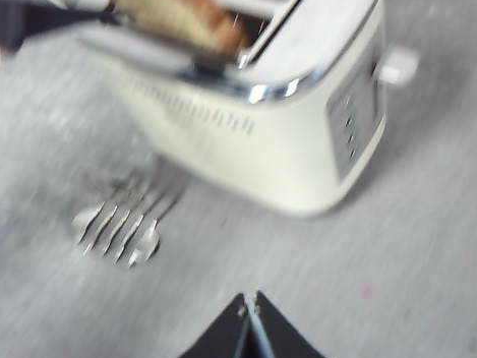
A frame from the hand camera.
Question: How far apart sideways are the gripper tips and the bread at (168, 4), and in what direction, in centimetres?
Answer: 5.7 cm left

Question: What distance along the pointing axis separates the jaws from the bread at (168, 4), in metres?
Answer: Approximately 0.249 m

